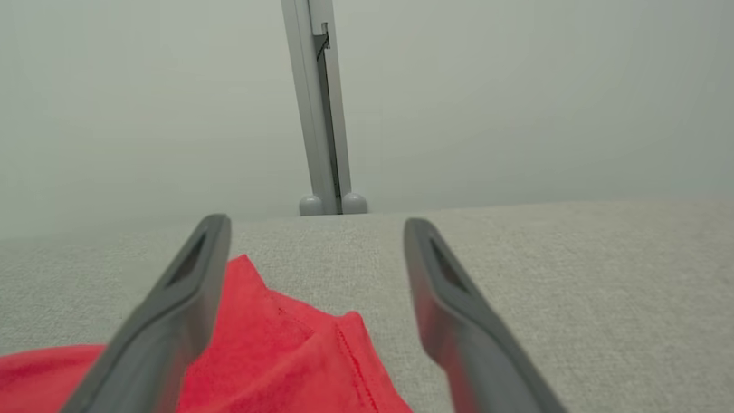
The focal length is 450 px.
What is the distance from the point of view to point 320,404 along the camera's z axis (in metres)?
0.20

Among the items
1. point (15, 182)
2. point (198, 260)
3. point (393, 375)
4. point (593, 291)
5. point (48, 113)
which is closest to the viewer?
point (198, 260)

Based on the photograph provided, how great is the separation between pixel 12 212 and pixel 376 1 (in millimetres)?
735

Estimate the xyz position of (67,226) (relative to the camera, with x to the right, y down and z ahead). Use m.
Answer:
(-0.543, 0.036, 0.744)

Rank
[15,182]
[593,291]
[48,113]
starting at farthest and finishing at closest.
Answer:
[15,182] > [48,113] > [593,291]

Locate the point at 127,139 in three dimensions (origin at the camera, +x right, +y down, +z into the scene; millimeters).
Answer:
(-380, -106, 661)

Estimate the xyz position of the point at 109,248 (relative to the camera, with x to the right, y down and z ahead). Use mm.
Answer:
(-237, 38, 382)

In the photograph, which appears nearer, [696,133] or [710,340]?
[710,340]

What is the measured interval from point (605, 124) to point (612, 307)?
0.43 meters

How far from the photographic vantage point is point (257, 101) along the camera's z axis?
0.63m

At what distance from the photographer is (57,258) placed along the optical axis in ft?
1.21

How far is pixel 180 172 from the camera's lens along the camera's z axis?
68.5 centimetres

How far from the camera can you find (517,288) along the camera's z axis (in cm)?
28.5

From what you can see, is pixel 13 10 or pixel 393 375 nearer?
pixel 393 375

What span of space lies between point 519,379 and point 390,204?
62.8 centimetres

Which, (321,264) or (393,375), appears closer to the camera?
(393,375)

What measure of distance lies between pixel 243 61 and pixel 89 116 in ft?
0.89

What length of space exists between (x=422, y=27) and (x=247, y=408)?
20.21 inches

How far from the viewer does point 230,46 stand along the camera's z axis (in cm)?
59.3

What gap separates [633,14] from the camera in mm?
556

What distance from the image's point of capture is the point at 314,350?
21.3 cm

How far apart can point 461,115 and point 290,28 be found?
26.1 centimetres

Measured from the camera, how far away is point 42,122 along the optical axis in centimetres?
65.4
